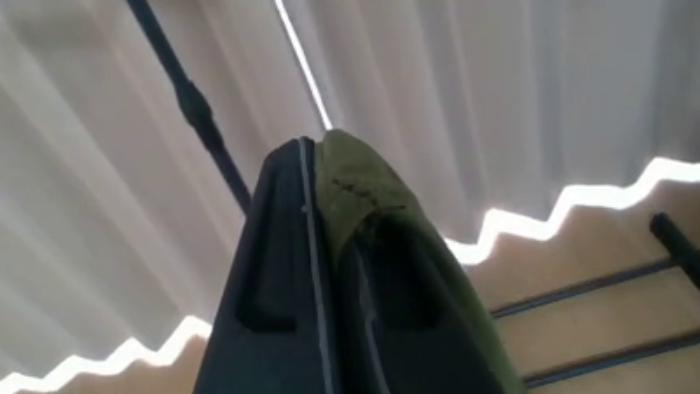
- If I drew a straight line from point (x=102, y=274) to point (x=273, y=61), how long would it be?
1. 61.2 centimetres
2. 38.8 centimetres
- 1
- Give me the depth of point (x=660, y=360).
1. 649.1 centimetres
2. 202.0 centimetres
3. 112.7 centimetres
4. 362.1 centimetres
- 3
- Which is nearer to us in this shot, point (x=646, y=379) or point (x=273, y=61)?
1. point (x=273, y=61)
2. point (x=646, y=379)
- 1
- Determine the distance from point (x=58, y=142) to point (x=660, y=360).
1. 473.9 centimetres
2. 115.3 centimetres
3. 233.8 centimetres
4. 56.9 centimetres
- 2
